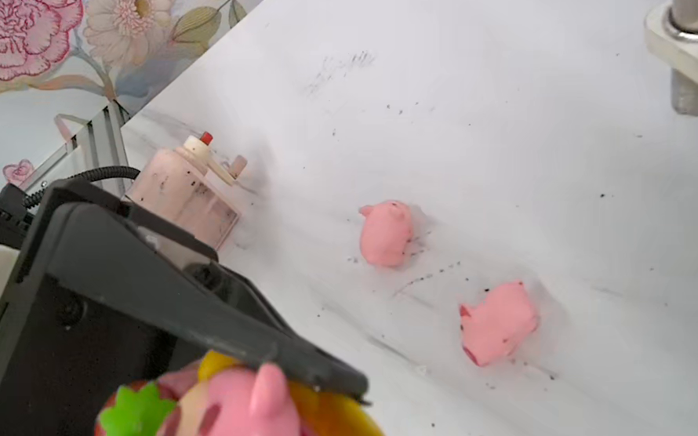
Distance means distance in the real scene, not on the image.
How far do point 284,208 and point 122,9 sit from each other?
0.34 metres

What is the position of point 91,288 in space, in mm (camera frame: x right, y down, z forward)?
(-63, 16, 118)

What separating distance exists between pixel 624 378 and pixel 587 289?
0.05 metres

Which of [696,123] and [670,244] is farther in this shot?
[696,123]

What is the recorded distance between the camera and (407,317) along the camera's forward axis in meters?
0.36

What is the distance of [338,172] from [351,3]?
182 millimetres

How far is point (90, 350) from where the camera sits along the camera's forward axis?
0.452ft

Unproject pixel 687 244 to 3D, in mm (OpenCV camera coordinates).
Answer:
(172, 12, 323)

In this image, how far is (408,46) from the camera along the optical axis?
1.525 ft

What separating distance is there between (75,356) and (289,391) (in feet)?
0.23

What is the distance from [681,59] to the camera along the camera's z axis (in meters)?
0.30

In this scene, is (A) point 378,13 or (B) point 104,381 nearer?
(B) point 104,381

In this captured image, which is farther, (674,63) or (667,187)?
(667,187)

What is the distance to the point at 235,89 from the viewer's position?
539 millimetres

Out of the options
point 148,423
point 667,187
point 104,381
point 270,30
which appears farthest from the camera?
point 270,30

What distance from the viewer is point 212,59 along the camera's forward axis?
1.906ft

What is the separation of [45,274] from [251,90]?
42.8 centimetres

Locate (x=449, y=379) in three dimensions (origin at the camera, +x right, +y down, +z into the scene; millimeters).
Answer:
(55, 89, 338)

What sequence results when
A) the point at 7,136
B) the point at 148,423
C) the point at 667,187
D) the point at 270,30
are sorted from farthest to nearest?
the point at 7,136 > the point at 270,30 > the point at 667,187 > the point at 148,423

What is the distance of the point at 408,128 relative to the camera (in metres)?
0.43

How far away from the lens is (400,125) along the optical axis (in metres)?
0.43

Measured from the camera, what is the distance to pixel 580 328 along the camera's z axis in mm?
324

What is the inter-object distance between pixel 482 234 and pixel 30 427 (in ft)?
0.97
